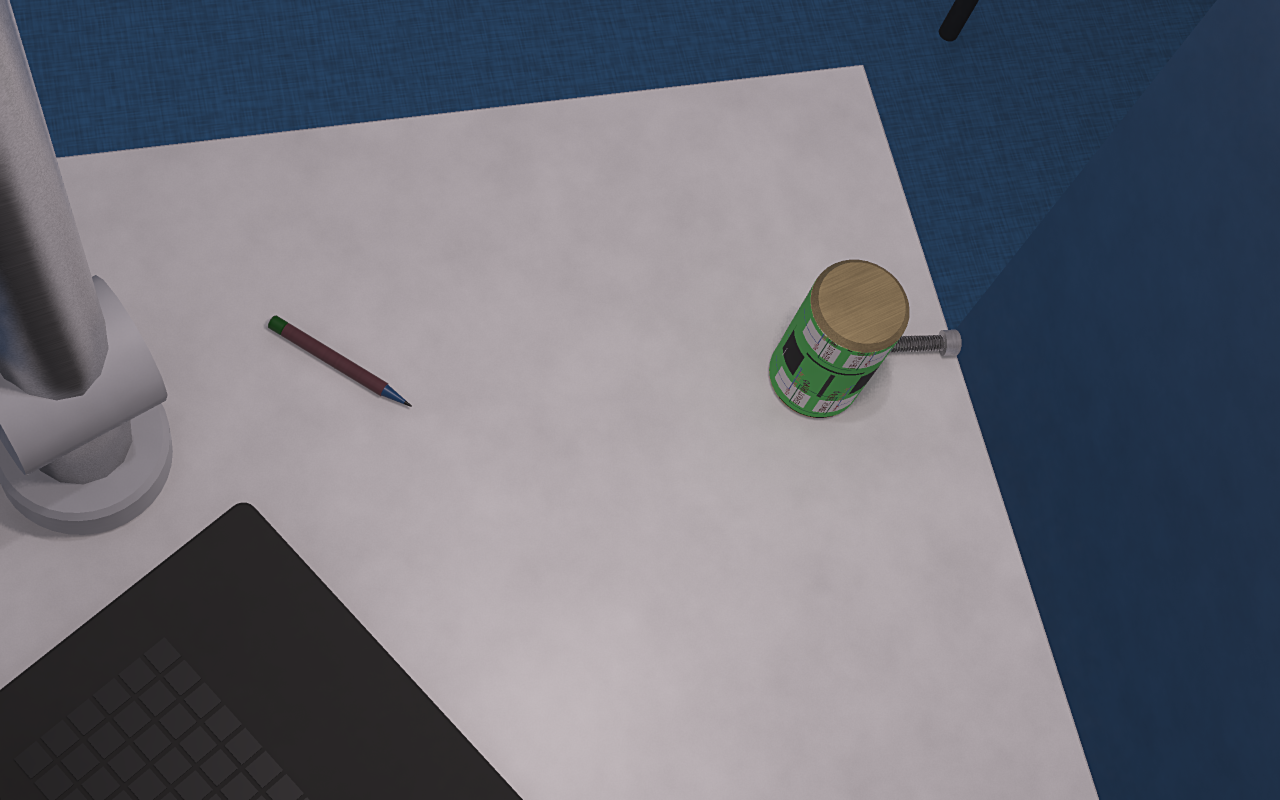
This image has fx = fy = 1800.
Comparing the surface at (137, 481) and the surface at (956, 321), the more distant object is the surface at (956, 321).
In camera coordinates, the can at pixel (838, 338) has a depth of 1.15 m.
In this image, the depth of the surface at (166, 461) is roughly 1.14 m.
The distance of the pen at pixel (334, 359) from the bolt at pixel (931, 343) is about 0.42 m.
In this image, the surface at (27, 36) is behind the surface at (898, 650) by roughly 1.08 m.
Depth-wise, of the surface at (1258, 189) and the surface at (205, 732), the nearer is the surface at (205, 732).
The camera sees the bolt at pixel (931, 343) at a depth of 1.28 m.
